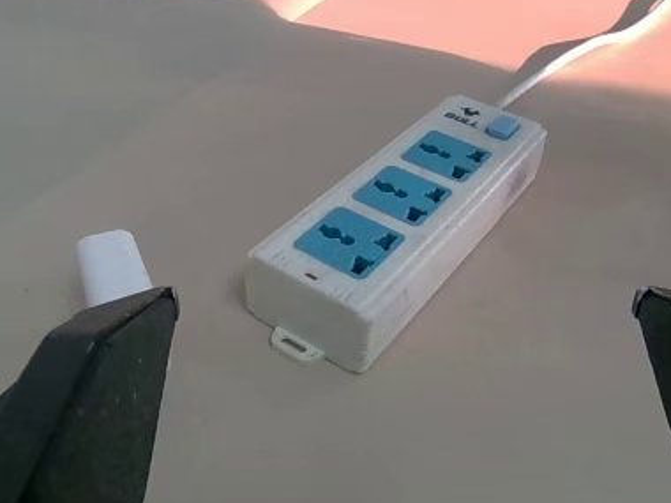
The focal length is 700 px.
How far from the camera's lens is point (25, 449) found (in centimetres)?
6.2

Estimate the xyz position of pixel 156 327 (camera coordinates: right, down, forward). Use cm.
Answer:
(-2.4, 1.0, 9.4)

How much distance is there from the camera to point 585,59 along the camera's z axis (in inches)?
19.71

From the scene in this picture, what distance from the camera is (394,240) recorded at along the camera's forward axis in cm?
27.1

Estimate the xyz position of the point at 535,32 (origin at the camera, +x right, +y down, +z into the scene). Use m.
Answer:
(0.154, -0.169, 0.535)

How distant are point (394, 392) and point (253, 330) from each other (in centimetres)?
6.2

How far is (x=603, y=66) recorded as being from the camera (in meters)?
0.49

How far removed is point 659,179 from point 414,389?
0.707 ft

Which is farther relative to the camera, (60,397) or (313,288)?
(313,288)

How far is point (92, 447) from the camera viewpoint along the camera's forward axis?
0.231 ft

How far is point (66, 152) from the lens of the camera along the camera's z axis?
0.36 meters

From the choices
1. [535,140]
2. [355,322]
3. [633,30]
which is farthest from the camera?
[633,30]

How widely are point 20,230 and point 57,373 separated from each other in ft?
0.88

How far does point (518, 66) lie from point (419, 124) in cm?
18.0

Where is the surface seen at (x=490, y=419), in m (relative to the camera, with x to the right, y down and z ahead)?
(0.056, 0.061, 0.249)

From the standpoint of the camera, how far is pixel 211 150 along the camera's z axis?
37.3 centimetres

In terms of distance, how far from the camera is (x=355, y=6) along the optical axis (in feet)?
1.81

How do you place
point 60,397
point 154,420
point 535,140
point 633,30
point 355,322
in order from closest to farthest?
1. point 60,397
2. point 154,420
3. point 355,322
4. point 535,140
5. point 633,30

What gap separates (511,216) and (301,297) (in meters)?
0.14

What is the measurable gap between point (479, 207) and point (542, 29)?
29.9 centimetres

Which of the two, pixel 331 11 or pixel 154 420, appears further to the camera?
pixel 331 11

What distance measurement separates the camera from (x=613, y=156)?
39.9cm

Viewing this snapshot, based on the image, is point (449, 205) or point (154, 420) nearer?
point (154, 420)
